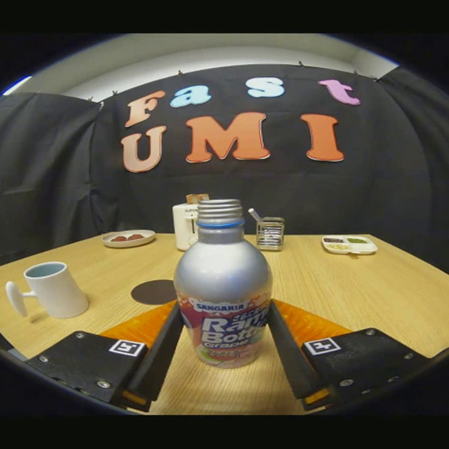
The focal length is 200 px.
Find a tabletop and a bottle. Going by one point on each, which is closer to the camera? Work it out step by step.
Tabletop: pixel (376, 293), depth ≈ 24.5 cm
Bottle: pixel (223, 287), depth ≈ 10.6 cm
Comparison: 10.6 < 24.5
Closer: bottle
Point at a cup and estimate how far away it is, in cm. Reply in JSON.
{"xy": [55, 290], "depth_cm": 19.1}
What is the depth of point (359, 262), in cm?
38.5
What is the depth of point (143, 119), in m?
0.889
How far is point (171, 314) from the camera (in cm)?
12.3
